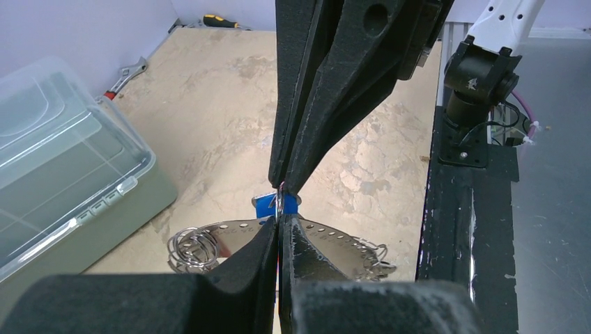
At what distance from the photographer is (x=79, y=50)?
65.0cm

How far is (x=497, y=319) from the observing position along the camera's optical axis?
1.123ft

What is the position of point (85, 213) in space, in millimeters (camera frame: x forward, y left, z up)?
(378, 274, -56)

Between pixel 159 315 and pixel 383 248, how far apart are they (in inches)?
16.41

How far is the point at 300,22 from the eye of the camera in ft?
0.35

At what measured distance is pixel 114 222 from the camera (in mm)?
428

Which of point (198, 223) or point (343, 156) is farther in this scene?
point (343, 156)

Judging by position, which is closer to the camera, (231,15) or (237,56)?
(237,56)

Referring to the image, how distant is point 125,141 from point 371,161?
36.5cm

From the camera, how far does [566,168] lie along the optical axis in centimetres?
43.4

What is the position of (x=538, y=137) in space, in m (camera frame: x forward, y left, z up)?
(0.470, -0.378, 0.051)

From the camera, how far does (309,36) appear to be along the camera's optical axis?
10.7cm

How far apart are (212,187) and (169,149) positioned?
141 millimetres

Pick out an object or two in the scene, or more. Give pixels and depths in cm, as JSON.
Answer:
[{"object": "blue key", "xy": [263, 204], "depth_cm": 14.0}]

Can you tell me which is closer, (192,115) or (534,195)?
(534,195)

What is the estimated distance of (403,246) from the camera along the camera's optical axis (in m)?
0.41

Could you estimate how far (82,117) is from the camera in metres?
0.34

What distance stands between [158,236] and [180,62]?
1.537 feet
